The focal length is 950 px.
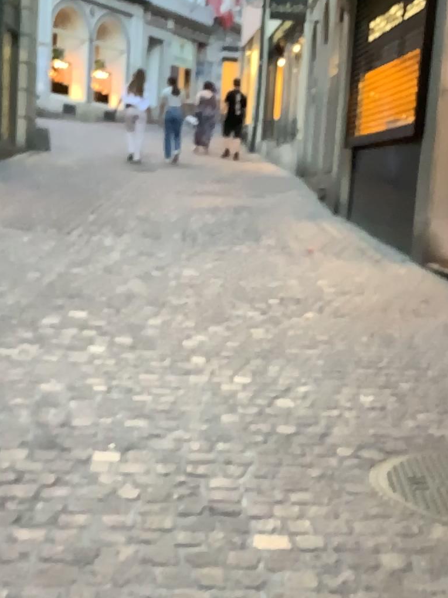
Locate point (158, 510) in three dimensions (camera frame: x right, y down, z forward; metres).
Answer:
(-0.19, 0.62, 2.81)

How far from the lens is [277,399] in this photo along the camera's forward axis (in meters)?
3.91

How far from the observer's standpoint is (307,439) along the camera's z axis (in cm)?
347

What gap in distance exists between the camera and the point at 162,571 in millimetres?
2436

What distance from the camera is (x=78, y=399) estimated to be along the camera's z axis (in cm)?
379

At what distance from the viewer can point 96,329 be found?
4773 millimetres

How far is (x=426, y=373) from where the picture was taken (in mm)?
4445

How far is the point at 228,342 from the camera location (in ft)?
15.4

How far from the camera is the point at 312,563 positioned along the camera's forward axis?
8.24ft

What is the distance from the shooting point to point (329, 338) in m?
4.91
